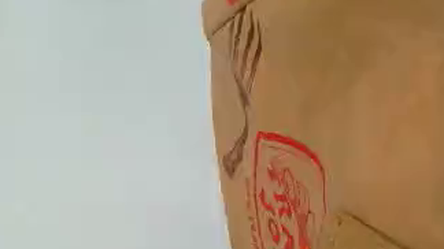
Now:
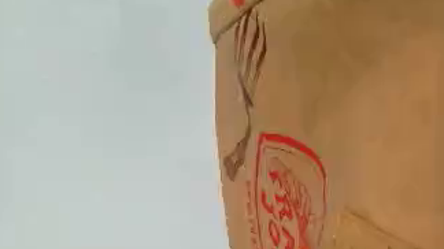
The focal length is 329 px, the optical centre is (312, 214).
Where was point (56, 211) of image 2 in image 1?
[5, 165]
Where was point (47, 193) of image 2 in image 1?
out of view
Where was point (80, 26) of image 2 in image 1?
out of view
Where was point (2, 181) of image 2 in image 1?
out of view
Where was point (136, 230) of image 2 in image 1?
[104, 191]
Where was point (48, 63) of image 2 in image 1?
out of view
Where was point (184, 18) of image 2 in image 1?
out of view
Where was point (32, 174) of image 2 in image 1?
out of view
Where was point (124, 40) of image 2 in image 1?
out of view
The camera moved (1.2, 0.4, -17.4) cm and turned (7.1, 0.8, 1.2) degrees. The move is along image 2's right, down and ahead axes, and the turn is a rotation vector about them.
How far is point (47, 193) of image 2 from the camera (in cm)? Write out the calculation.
Match in image 1: out of view, so can't triangulate
Estimated depth ≈ 84.7 cm
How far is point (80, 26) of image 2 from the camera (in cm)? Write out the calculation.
Match in image 1: out of view, so can't triangulate
Estimated depth ≈ 82.9 cm
